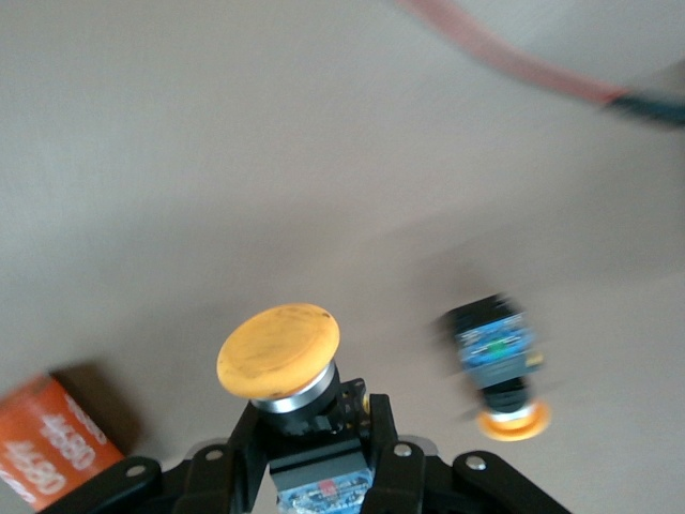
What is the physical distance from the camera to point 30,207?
8.32 inches

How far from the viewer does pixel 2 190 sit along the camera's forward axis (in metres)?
0.208

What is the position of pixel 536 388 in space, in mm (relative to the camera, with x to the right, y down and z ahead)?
(124, 82, 268)

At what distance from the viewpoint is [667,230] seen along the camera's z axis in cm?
23.6

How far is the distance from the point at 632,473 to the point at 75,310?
38.4 centimetres

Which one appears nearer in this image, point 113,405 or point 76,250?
point 76,250

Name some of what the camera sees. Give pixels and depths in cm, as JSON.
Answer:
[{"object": "orange cylinder", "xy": [45, 448], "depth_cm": 22.2}, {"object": "yellow button", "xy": [277, 351], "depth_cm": 12.1}]

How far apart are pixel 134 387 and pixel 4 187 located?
129 mm

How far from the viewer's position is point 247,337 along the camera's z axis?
12.8 centimetres

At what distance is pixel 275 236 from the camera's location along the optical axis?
224 millimetres

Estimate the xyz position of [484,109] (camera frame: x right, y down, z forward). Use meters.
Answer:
(0.070, -0.077, 0.209)

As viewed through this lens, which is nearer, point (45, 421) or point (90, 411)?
point (45, 421)

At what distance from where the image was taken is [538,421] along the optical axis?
239 mm

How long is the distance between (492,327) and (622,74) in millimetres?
144

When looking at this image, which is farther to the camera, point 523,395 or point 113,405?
point 113,405

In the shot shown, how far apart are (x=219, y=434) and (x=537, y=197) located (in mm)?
239

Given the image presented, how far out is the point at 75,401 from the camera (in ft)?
0.820

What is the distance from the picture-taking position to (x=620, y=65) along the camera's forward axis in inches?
8.12
